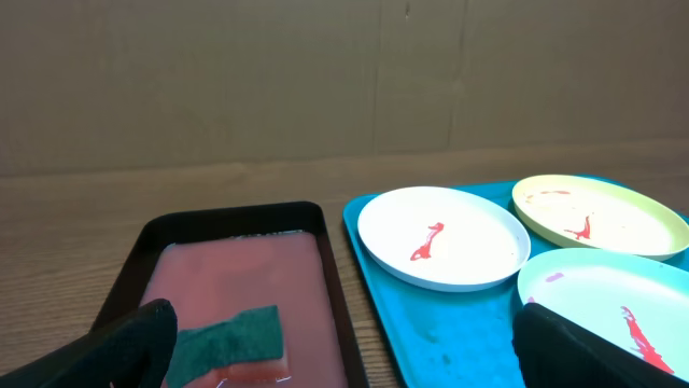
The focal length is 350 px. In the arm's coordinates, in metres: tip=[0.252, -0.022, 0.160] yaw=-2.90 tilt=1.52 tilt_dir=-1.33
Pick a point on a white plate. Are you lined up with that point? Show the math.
White plate: at (446, 240)
Spot straight below the gripper: below the picture
Error right in the picture: about 0.118 m
Error up in the picture: about 0.256 m
Picture right, in the arm's axes = (cos(yaw), sin(yaw)) = (cos(-2.90), sin(-2.90)) = (-0.971, -0.239)
Picture up, in the arm's axes = (-sin(yaw), cos(yaw)) = (0.239, -0.971)
Move = error right * picture right + error up * picture up = 0.118 * (-0.971, -0.239) + 0.256 * (0.239, -0.971) = (-0.053, -0.277) m
New position = tip + move = (0.252, -0.022) + (-0.053, -0.277) = (0.199, -0.299) m
Distance to move = sqrt((-0.053)^2 + (-0.277)^2) = 0.282 m
Lined up (within 0.02 m)? 0.282 >= 0.02, so no
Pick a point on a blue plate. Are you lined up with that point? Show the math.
Blue plate: at (448, 329)
Spot straight below the gripper: below the picture
Error right in the picture: about 0.090 m
Error up in the picture: about 0.137 m
Picture right, in the arm's axes = (cos(yaw), sin(yaw)) = (cos(-2.90), sin(-2.90)) = (-0.971, -0.239)
Picture up, in the arm's axes = (-sin(yaw), cos(yaw)) = (0.239, -0.971)
Move = error right * picture right + error up * picture up = 0.090 * (-0.971, -0.239) + 0.137 * (0.239, -0.971) = (-0.055, -0.155) m
New position = tip + move = (0.252, -0.022) + (-0.055, -0.155) = (0.197, -0.177) m
Distance to move = sqrt((-0.055)^2 + (-0.155)^2) = 0.164 m
Lined up (within 0.02 m)? 0.164 >= 0.02, so no
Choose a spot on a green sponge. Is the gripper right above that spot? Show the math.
Green sponge: at (242, 340)
Spot straight below the gripper: below the picture
Error right in the picture: about -0.073 m
Error up in the picture: about 0.106 m
Picture right, in the arm's axes = (cos(yaw), sin(yaw)) = (cos(-2.90), sin(-2.90)) = (-0.971, -0.239)
Picture up, in the arm's axes = (-sin(yaw), cos(yaw)) = (0.239, -0.971)
Move = error right * picture right + error up * picture up = -0.073 * (-0.971, -0.239) + 0.106 * (0.239, -0.971) = (0.096, -0.085) m
New position = tip + move = (0.252, -0.022) + (0.096, -0.085) = (0.348, -0.107) m
Distance to move = sqrt(0.096^2 + (-0.085)^2) = 0.128 m
Lined up (within 0.02 m)? 0.128 >= 0.02, so no
